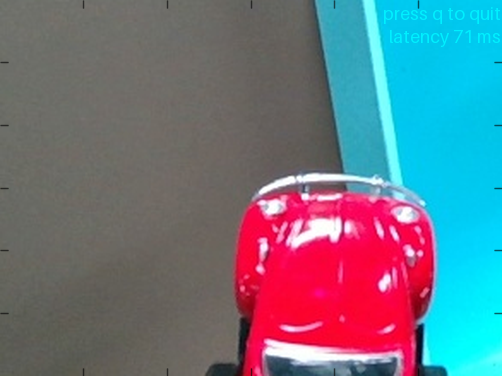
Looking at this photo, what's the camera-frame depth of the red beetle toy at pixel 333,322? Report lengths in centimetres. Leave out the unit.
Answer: 13.7
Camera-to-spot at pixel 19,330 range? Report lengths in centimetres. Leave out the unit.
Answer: 30.9
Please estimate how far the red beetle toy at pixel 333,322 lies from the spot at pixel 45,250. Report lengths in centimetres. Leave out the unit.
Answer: 19.6
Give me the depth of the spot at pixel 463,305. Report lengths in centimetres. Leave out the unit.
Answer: 35.9
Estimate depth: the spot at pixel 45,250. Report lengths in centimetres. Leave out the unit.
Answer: 30.3
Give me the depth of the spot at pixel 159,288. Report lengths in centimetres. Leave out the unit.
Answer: 31.5
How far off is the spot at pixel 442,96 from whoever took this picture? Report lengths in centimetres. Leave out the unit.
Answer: 32.8
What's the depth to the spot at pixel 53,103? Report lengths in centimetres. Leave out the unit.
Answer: 29.0
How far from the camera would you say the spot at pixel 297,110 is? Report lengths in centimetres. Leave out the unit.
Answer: 30.4
